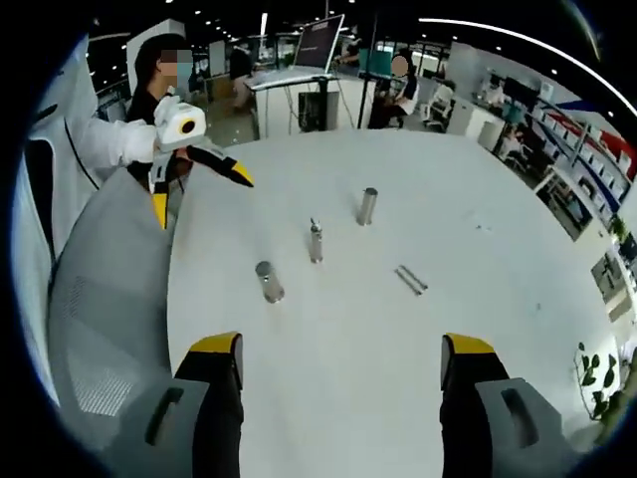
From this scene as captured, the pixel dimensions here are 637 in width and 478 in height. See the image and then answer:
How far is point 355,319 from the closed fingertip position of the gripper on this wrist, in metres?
0.12

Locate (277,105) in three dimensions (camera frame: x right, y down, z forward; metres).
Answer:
(-0.500, -1.290, 1.612)

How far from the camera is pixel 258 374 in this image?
19.2 centimetres

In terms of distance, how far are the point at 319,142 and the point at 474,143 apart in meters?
0.76

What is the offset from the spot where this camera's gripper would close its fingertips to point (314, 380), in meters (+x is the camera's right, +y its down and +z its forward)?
(-0.022, 0.087, 0.069)

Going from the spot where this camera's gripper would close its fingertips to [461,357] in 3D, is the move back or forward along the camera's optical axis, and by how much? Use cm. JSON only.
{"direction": "back", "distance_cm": 4.8}

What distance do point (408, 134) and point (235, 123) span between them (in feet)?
9.03

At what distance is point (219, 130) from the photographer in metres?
2.29

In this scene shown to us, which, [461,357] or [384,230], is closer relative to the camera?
[461,357]

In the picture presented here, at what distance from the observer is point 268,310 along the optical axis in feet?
0.80

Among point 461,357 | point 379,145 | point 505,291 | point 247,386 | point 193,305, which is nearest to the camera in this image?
point 461,357

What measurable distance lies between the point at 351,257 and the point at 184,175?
846 mm

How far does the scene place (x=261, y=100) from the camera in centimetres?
155.3

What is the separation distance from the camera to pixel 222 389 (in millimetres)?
61

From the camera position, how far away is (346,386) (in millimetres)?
192

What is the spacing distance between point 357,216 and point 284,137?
1.228 ft

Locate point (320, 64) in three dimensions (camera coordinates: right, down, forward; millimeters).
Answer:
(-34, -598, 514)

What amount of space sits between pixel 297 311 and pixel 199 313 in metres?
0.13

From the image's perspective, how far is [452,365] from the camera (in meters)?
0.07

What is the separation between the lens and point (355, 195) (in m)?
0.39

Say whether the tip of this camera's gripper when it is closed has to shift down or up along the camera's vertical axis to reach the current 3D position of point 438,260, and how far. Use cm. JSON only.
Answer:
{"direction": "up", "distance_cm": 3.5}

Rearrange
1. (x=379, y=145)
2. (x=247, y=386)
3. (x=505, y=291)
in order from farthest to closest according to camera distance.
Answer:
(x=379, y=145) > (x=505, y=291) > (x=247, y=386)

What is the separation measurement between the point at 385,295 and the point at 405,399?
140 mm

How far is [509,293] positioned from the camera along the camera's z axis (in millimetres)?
270

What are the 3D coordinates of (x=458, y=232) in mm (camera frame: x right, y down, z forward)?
(243, -22, 352)

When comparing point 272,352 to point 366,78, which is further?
point 366,78

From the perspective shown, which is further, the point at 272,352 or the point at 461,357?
the point at 272,352
